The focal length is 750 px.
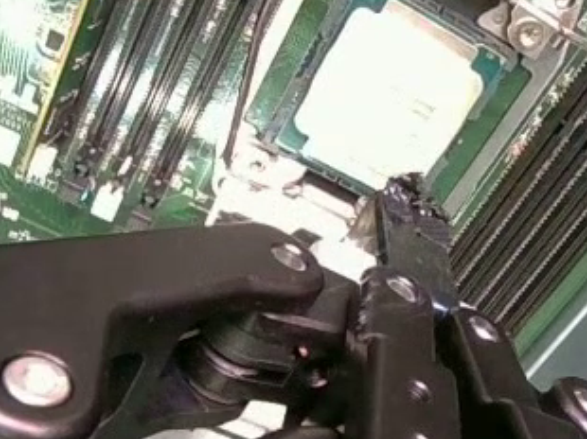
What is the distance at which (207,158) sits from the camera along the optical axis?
22.8cm

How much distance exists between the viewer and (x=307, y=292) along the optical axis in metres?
0.112

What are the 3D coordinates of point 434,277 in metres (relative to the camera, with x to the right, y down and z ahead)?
(0.027, 0.011, 0.141)

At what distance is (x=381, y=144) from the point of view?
21.5cm

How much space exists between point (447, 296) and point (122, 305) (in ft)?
0.230

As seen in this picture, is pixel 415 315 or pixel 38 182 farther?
pixel 38 182

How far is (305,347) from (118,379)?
29 millimetres

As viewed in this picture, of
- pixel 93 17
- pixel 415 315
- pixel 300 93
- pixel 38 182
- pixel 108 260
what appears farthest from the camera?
pixel 38 182

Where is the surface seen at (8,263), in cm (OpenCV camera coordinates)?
(-3.1, 0.5, 8.4)

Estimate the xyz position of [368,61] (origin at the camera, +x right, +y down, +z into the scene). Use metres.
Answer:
(0.020, -0.042, 0.205)

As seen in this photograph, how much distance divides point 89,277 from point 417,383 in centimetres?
4.3

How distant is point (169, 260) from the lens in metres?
0.100

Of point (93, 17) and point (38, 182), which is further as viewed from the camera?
point (38, 182)

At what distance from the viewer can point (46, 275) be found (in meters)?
0.085

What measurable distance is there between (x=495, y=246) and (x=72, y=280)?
0.172 m

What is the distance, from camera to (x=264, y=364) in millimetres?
111

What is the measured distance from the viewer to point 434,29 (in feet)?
0.659

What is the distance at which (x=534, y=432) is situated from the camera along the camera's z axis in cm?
9.4

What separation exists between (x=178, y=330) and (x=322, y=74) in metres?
0.123

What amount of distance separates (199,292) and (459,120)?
13.3 centimetres

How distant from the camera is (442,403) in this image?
9.3 centimetres

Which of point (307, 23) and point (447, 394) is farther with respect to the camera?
point (307, 23)

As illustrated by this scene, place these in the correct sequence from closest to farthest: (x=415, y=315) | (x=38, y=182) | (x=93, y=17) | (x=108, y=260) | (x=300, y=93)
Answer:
(x=108, y=260) → (x=415, y=315) → (x=93, y=17) → (x=300, y=93) → (x=38, y=182)
